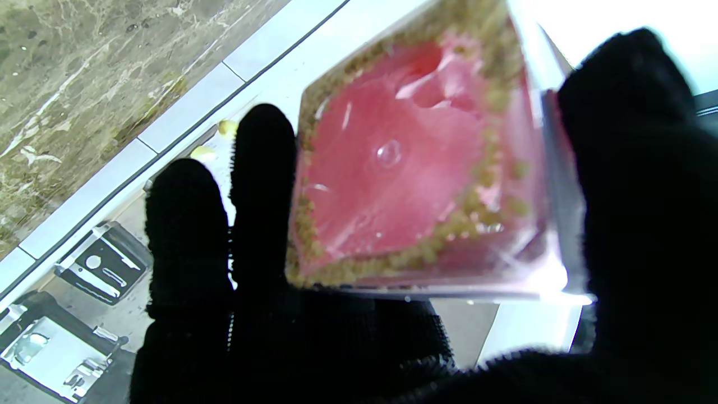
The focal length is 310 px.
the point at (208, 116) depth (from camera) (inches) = 24.0
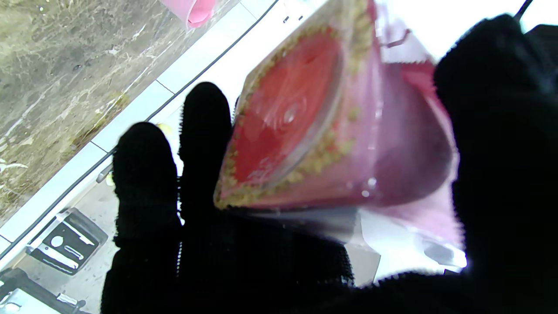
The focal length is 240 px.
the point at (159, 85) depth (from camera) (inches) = 26.4
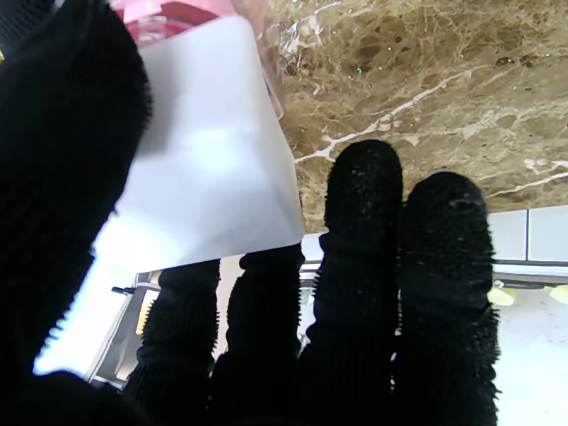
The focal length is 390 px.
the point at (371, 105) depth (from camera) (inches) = 16.7
